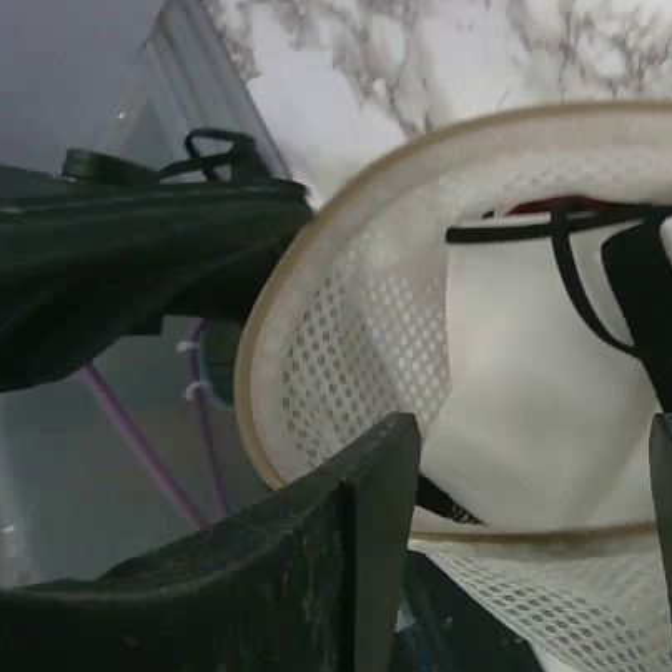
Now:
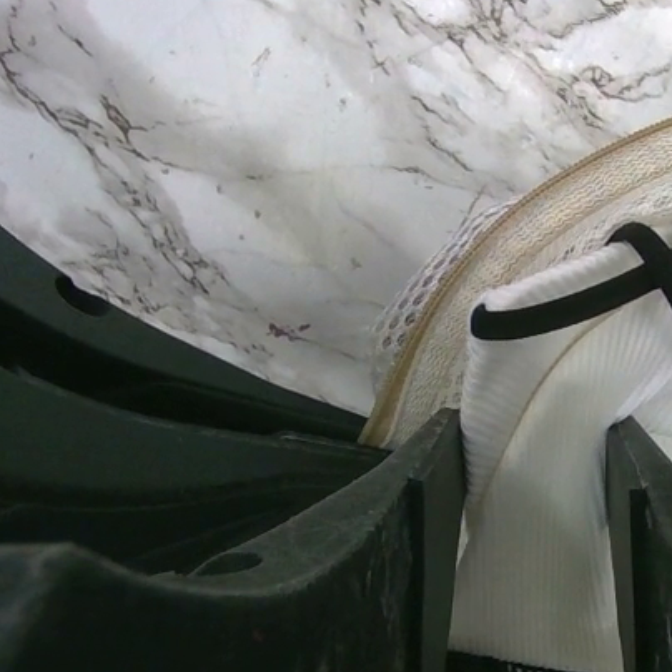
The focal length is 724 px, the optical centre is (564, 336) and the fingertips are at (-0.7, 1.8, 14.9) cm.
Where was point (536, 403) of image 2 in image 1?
[464, 283]
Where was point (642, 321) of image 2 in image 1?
[537, 252]
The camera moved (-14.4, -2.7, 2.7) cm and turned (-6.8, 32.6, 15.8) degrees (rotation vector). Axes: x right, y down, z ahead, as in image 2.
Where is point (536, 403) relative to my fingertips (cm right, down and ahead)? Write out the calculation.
In image 1: (464, 283)
Lens distortion: small
Without the rotation = (464, 283) rotated by (6.8, -32.6, -15.8) degrees = (-85, 274)
Shift in x = -85 − 536 = -621 px
Pixels from centre = -85 − 564 = -649 px
Depth = (focal length × move right − pixels from centre × move ahead) ÷ shift = (724 × (-14.4) − (-649) × 2.7) ÷ (-621) = (-10425.6 − (-1752.3)) ÷ (-621) = -8673.3 ÷ (-621) = 14.0 cm
Right of the camera = (x − centre x) × depth ÷ focal length = (536 − 564) × 14.0 ÷ 724 = -0.5 cm
Down from the camera = (y − centre y) × depth ÷ focal length = (403 − 336) × 14.0 ÷ 724 = 1.3 cm
From the fingertips = (right, down, depth) − fingertips = (-0.5, 1.3, 14.0) − (-0.7, 1.8, 14.9) = (0.2, -0.5, -0.9) cm
Between the fingers? maybe
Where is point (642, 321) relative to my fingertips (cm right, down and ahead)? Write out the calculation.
In image 1: (537, 252)
Lens distortion: small
Without the rotation = (537, 252) rotated by (6.8, -32.6, -15.8) degrees = (16, 213)
Shift in x = 16 − 642 = -626 px
Pixels from centre = 16 − 564 = -548 px
Depth = (focal length × move right − pixels from centre × move ahead) ÷ shift = (724 × (-14.4) − (-548) × 2.7) ÷ (-626) = (-10425.6 − (-1479.6)) ÷ (-626) = -8946 ÷ (-626) = 14.3 cm
Right of the camera = (x − centre x) × depth ÷ focal length = (642 − 564) × 14.3 ÷ 724 = 1.5 cm
Down from the camera = (y − centre y) × depth ÷ focal length = (321 − 336) × 14.3 ÷ 724 = -0.3 cm
From the fingertips = (right, down, depth) − fingertips = (1.5, -0.3, 14.3) − (-0.7, 1.8, 14.9) = (2.2, -2.1, -0.6) cm
Between the fingers? no
